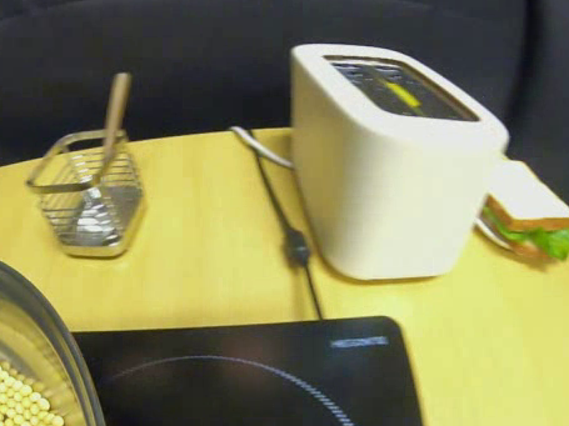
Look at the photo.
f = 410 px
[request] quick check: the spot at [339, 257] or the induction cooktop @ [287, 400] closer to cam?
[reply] The induction cooktop @ [287, 400].
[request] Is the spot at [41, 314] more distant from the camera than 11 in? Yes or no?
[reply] No.
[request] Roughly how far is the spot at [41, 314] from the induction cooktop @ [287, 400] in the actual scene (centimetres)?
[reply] Roughly 15.2 cm.
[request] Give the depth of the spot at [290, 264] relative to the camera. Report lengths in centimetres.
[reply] Roughly 36.5 cm.
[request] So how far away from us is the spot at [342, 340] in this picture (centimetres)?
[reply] Roughly 24.9 cm.
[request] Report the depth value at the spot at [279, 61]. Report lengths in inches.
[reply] Roughly 25.3 in.
